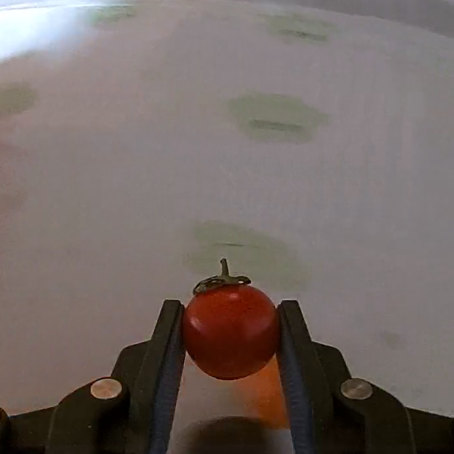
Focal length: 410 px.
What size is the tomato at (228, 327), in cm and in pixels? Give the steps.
Real size ≈ 2.9 cm
Opposite edges: (194, 294), (266, 364)
Apparent size = √((266 − 194)² + (364 − 294)²) = 100 px
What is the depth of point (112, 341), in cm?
19.1
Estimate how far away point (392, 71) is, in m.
0.260
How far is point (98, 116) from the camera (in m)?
0.266
